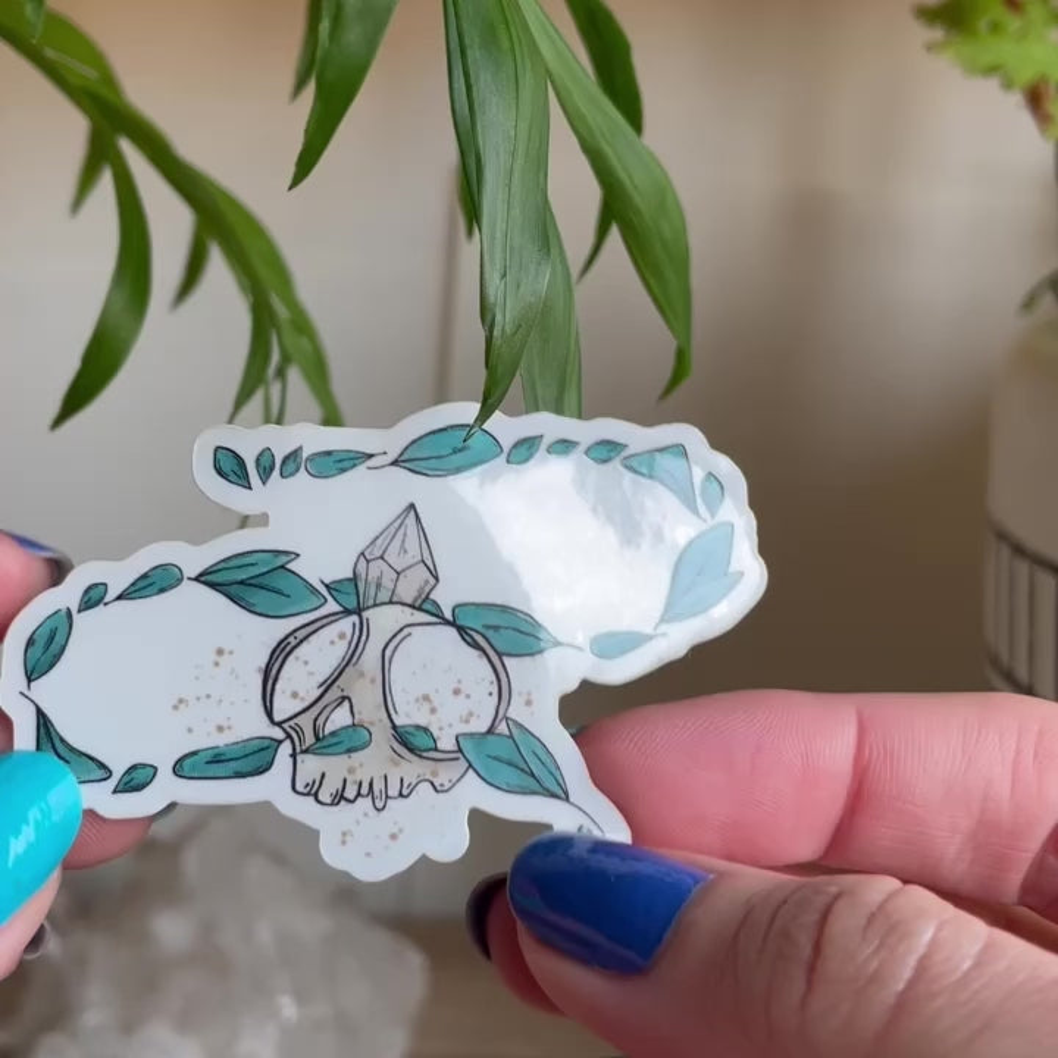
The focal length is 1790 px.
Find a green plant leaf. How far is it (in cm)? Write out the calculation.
Pixel: (116, 300)
Opposite edges: (60, 423), (119, 150)
Span in pixels = sqrt((119 - 60)^2 + (423 - 150)^2) = 279 px
True span: about 4.0 cm
Distance from the camera = focal length * true span / span in pixels = 1790 * 4.0 / 279 = 25.7 cm
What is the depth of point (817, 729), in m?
0.239
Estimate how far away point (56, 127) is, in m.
0.311
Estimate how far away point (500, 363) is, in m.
0.184
